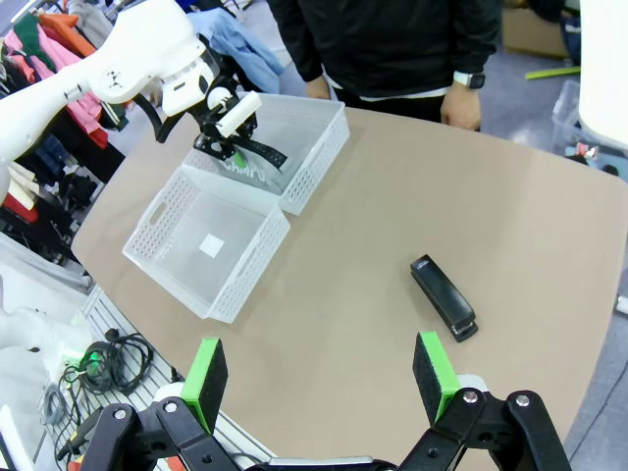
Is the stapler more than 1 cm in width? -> yes
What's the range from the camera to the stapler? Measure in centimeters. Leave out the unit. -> 40.6
